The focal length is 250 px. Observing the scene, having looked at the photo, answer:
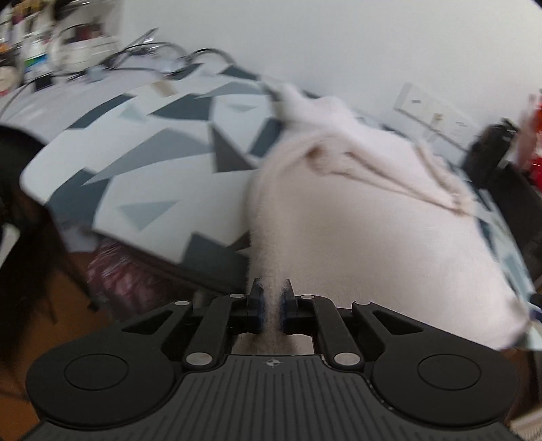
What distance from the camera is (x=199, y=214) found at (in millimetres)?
239

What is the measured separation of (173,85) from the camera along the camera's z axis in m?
0.460

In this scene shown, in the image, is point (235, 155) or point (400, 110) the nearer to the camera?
point (235, 155)

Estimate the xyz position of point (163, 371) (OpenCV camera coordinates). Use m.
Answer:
(-0.027, 0.038, 0.052)

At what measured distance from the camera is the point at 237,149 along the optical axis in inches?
13.12

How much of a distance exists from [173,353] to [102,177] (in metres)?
0.246

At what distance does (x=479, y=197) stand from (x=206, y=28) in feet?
3.072

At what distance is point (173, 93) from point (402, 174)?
17.42 inches

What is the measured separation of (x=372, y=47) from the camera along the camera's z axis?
1.663 feet

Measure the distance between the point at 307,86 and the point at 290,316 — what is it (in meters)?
0.668

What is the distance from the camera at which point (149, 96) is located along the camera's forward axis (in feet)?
1.293

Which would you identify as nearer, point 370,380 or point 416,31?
point 370,380

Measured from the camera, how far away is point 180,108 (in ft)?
1.265

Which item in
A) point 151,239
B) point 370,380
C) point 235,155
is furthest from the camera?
point 235,155

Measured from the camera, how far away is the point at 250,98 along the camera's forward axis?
483mm

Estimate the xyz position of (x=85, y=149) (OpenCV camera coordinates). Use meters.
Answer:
(-0.239, -0.092, 0.254)

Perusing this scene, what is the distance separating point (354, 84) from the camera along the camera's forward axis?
588 millimetres

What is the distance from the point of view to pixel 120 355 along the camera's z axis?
5.5 centimetres

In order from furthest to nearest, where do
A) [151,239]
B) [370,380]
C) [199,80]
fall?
1. [199,80]
2. [151,239]
3. [370,380]

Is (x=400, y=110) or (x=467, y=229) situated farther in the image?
(x=400, y=110)

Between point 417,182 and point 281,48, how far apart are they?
0.485 m

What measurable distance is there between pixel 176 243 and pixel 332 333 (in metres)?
0.172

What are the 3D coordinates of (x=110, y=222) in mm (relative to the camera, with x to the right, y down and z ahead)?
(-149, 1, 203)
